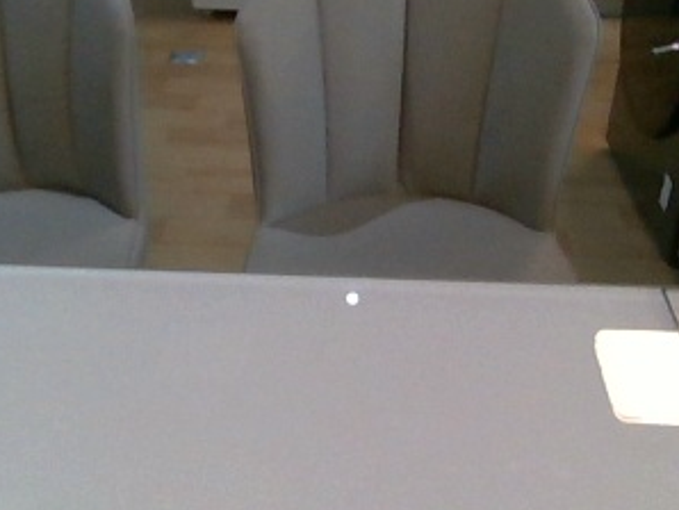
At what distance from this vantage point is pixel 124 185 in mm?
1294

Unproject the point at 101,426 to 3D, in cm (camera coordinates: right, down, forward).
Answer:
(-16.3, 11.7, 60.9)

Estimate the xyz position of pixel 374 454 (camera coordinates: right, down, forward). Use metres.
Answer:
(0.023, 0.131, 0.598)

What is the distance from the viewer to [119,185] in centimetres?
129.6

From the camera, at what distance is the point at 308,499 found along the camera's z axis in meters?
0.56

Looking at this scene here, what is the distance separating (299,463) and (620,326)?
28.8cm

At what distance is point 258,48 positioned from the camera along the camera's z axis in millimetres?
1136

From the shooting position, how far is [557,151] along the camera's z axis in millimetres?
1174

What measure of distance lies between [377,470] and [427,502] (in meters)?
0.04

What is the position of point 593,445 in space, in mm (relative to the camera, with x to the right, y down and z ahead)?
(168, 126, 610)

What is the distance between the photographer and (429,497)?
0.56 m

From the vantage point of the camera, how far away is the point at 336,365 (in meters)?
0.68

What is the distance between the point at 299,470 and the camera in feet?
1.91

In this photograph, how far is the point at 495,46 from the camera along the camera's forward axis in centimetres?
116.3

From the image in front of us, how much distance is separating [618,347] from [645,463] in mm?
119

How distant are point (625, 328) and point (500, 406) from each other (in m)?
0.14
